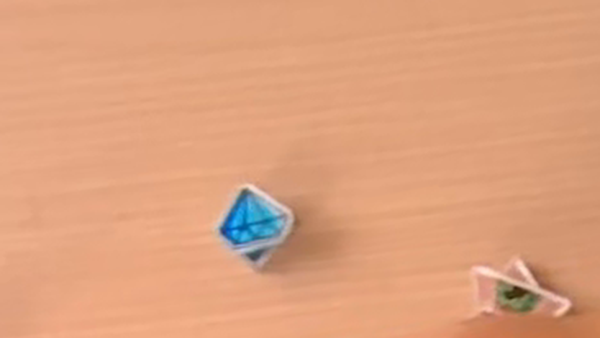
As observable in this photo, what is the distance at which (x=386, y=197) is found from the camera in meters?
0.240

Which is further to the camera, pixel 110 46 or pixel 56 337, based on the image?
pixel 110 46

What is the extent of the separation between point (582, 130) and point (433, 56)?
36 millimetres

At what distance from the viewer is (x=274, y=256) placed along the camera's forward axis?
0.779 ft

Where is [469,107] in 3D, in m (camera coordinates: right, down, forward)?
(0.036, -0.013, 0.247)

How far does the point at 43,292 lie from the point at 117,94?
46mm

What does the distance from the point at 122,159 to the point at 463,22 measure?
79mm

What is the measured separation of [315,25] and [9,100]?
0.068 metres

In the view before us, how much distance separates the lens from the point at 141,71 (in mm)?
258

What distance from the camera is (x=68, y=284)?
0.240 metres

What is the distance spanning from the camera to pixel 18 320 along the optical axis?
0.777 ft

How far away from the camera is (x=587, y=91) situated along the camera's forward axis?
0.244 meters

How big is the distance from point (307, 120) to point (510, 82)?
44mm

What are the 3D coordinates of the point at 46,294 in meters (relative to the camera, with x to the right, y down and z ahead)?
(-0.050, 0.025, 0.239)

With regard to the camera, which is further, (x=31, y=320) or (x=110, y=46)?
(x=110, y=46)

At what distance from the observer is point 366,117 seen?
248 millimetres

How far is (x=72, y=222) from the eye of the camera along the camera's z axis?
0.802ft

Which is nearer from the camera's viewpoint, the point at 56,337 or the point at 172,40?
the point at 56,337

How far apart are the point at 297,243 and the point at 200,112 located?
1.46 inches

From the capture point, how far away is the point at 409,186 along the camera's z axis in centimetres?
24.1

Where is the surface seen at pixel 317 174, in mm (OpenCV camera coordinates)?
(4, 1, 244)
